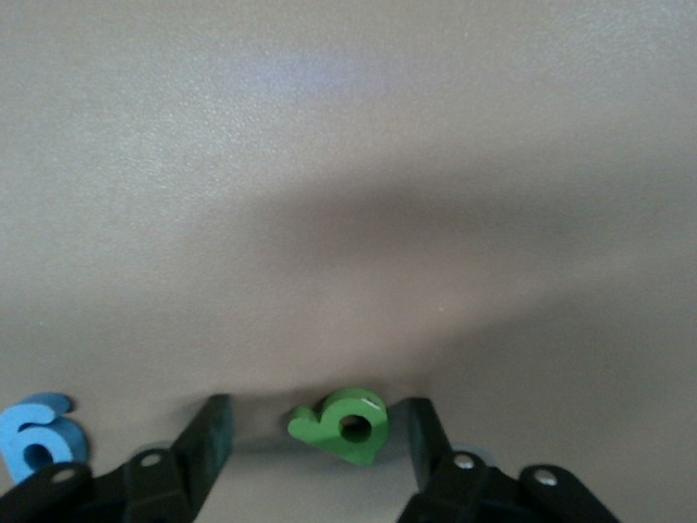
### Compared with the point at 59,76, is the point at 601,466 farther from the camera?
yes

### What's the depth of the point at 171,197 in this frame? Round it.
14 cm

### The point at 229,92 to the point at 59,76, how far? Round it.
5 cm

